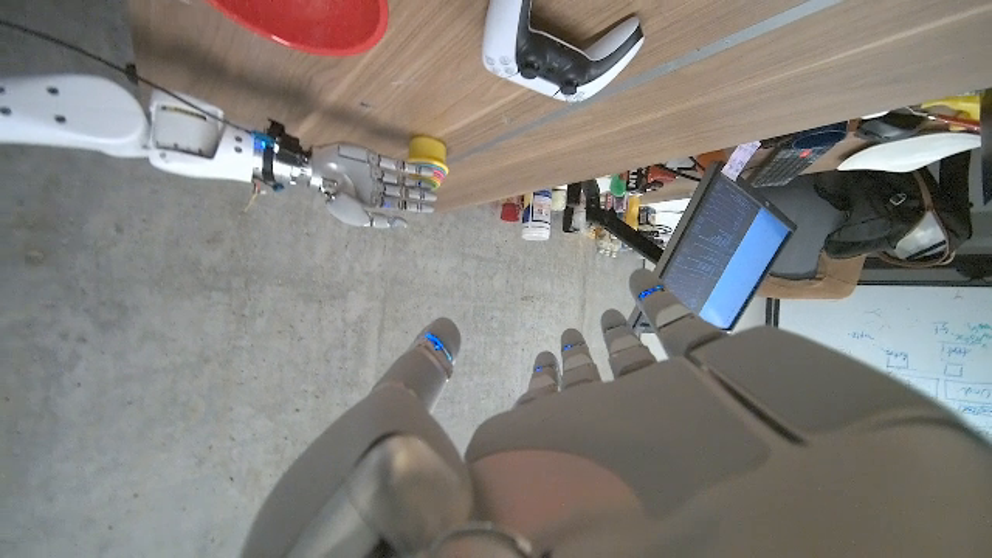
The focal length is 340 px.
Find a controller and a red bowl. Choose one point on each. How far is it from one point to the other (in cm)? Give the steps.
Controller: pixel (529, 56), depth: about 33.8 cm
Red bowl: pixel (332, 28), depth: about 33.8 cm
Gap across the image: about 19.5 cm
Depth gap = 33.8 - 33.8 = 0.0 cm
Straight-line distance = sqrt(gap across the image^2 + depth gap^2) = sqrt(19.5^2 + 0.0^2) = 19.5 cm
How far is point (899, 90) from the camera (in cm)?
42.2
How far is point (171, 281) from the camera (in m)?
0.77
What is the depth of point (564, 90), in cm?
37.0
